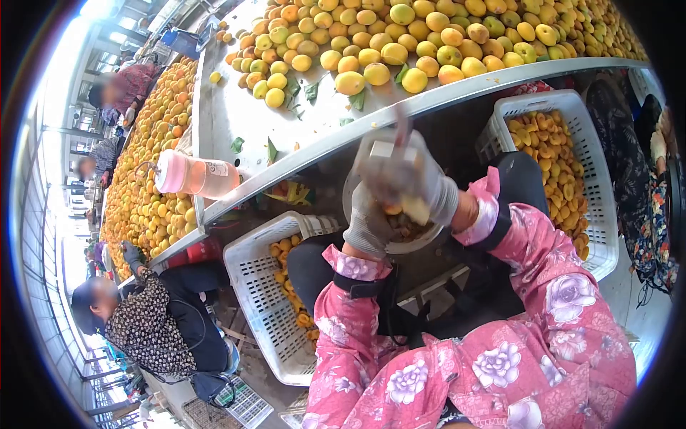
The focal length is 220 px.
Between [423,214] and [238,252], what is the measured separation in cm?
67.1

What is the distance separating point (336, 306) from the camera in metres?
0.288

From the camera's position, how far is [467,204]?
0.206m

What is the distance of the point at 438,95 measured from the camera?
0.807ft

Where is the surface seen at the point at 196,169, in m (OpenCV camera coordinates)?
(-0.320, -0.086, 0.366)

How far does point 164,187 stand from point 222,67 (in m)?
0.498

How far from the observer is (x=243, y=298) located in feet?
2.069

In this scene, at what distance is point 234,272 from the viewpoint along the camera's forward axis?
2.121 ft

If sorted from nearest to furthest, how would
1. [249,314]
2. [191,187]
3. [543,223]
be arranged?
1. [543,223]
2. [191,187]
3. [249,314]

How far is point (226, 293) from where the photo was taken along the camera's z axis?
100.9 cm

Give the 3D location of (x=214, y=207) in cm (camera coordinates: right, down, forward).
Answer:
(-27.1, -0.7, 37.6)

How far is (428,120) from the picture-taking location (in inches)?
29.33

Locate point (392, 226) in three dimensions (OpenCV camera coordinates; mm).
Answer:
(55, 20, 283)

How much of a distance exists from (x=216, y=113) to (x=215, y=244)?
71.8 centimetres

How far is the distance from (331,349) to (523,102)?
0.659 meters

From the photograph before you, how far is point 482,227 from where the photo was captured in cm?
19.6

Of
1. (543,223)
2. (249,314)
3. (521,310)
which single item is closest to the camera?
(543,223)

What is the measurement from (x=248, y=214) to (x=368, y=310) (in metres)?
0.691

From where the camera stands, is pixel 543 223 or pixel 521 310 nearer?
pixel 543 223

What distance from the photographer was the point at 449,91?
24.1 centimetres

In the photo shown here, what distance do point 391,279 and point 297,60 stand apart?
1.436 feet

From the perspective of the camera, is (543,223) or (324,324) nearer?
(543,223)
